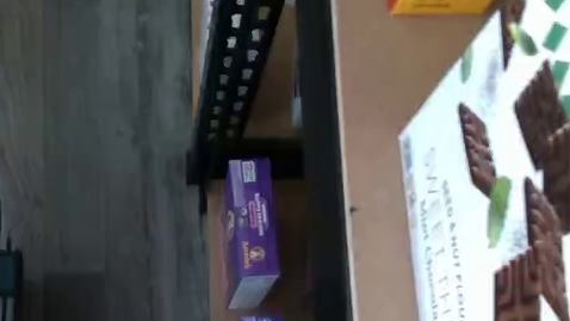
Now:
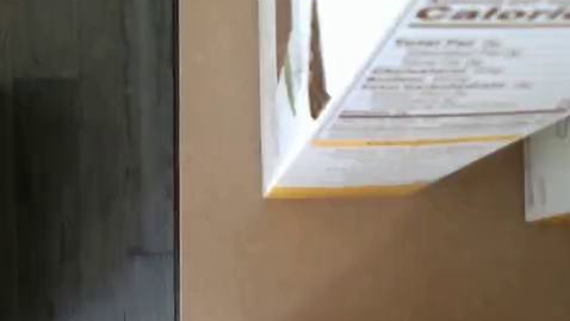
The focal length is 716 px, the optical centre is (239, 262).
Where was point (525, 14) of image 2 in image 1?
out of view
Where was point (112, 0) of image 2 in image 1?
[137, 204]
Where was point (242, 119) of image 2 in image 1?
out of view
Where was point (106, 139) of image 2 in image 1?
out of view
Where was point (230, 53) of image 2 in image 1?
out of view
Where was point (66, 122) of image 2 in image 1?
[92, 313]
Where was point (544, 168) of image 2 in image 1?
out of view
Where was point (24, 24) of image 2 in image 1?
[55, 225]
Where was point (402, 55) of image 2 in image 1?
out of view
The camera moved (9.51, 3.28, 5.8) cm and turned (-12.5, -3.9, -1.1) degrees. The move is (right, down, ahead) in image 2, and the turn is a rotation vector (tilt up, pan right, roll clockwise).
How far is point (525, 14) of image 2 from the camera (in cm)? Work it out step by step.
Match in image 1: out of view, so can't triangulate
Depth: about 8.8 cm
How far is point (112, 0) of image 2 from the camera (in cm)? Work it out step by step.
Match in image 1: (137, 204)
Lens distortion: small
Corrected for the turn = (137, 204) rotated by (12.5, 3.9, 1.1) degrees = (186, 41)
Shift in x = 186 - 112 = 74 px
Pixels from centre = 186 - 239 = -53 px
Depth = (focal length * move right - pixels from centre * move ahead) / shift = (716 * 9.51 - (-53) * 5.8) / 74 = (6809.16 - (-307.4)) / 74 = 7116.56 / 74 = 96.2 cm
